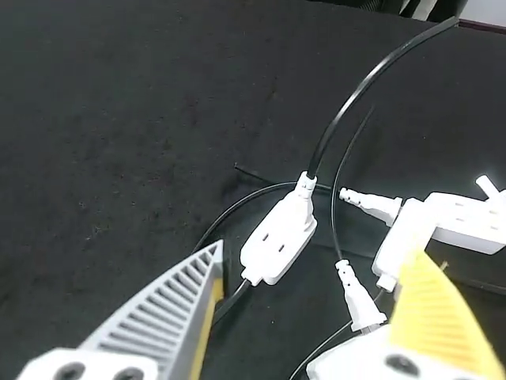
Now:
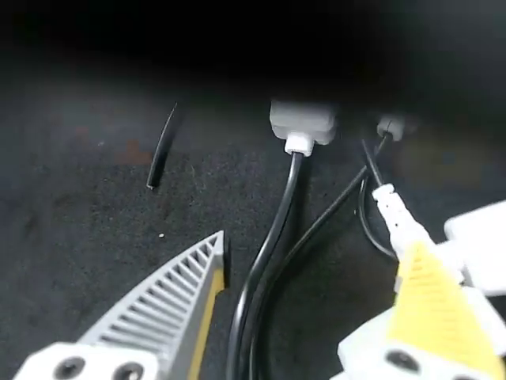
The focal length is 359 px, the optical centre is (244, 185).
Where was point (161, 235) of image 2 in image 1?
hidden
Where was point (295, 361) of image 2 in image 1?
out of view
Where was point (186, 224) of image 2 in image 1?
hidden
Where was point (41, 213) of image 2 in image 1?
[21, 287]
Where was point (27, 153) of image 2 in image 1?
[19, 233]
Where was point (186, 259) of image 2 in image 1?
on the gripper
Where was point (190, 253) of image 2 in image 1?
on the gripper
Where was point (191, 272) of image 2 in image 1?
on the gripper
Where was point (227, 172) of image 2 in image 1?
hidden
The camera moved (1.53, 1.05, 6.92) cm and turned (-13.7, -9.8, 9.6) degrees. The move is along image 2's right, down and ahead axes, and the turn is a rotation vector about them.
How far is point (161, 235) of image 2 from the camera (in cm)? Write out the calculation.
In image 1: hidden, so can't triangulate
Depth ≈ 17.2 cm
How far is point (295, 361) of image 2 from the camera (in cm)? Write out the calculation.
In image 1: out of view, so can't triangulate
Depth ≈ 14.5 cm
